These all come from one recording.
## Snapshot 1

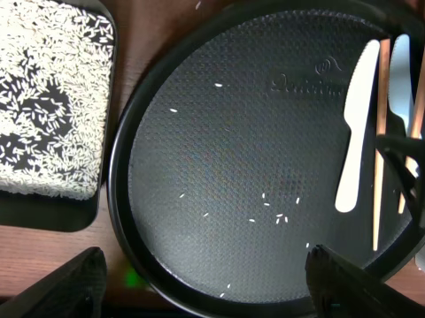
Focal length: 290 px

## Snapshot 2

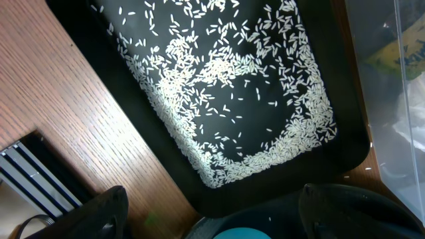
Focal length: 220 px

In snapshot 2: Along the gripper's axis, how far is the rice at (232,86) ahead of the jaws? 5.4 in
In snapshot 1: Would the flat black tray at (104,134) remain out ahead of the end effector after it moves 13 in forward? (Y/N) N
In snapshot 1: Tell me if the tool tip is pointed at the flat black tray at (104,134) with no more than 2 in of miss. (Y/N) N
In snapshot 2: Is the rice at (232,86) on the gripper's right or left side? Right
